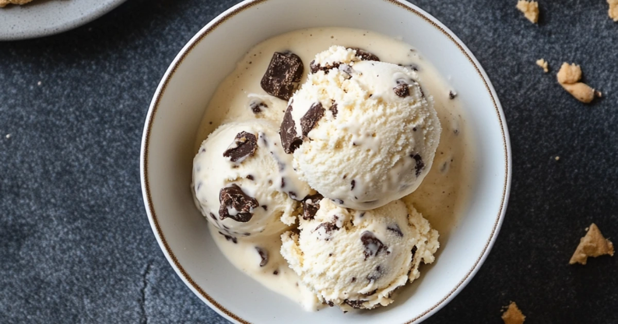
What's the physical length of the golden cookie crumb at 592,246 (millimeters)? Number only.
18

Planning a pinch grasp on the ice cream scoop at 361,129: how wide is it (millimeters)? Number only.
55

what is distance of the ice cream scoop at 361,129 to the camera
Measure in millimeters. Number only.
256

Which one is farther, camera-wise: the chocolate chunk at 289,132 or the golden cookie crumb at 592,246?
golden cookie crumb

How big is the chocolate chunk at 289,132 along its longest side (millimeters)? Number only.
16

